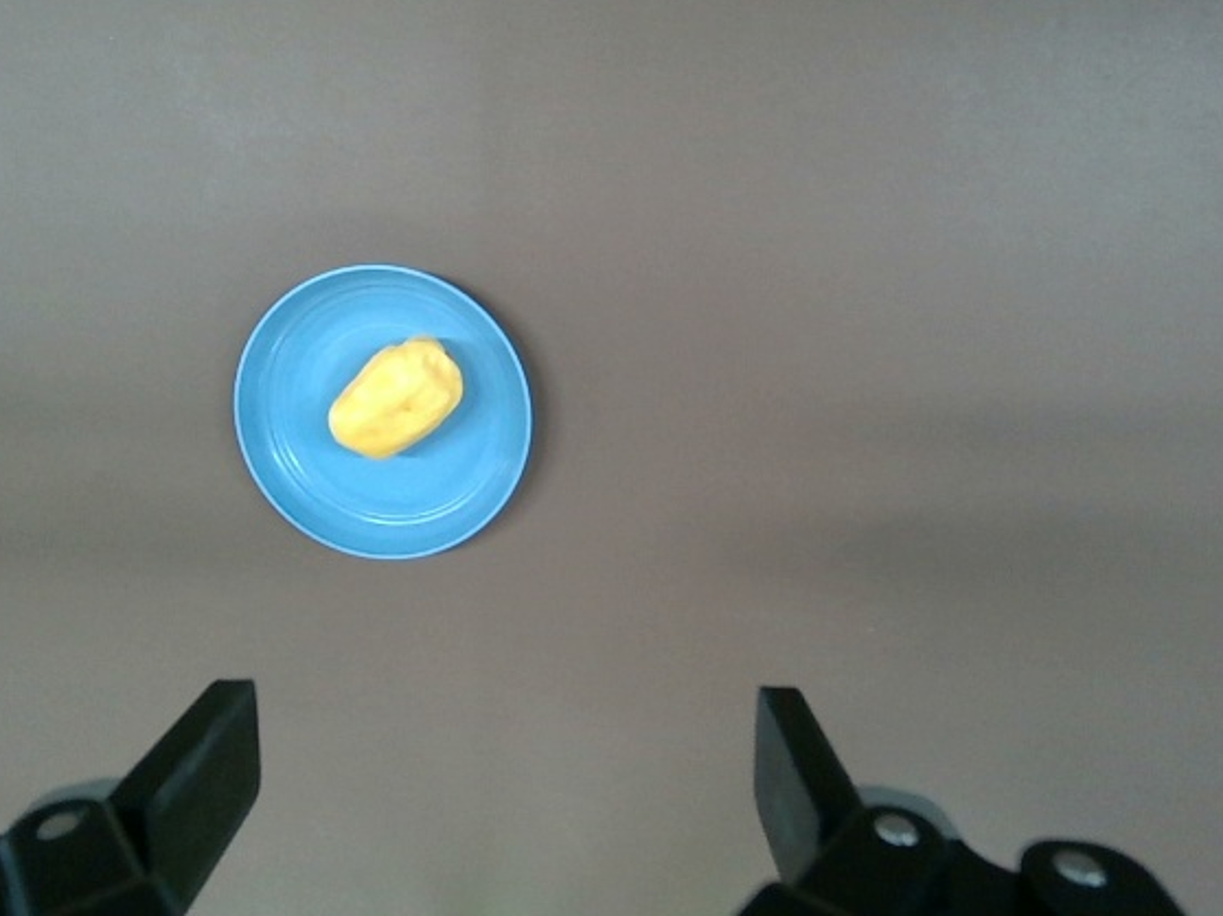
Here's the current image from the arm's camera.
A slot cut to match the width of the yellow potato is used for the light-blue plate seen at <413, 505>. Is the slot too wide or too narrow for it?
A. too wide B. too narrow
B.
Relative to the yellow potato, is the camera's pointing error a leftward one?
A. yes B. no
B.
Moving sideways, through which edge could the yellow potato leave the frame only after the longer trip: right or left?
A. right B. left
A.
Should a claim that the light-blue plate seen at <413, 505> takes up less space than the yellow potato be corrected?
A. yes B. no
A.
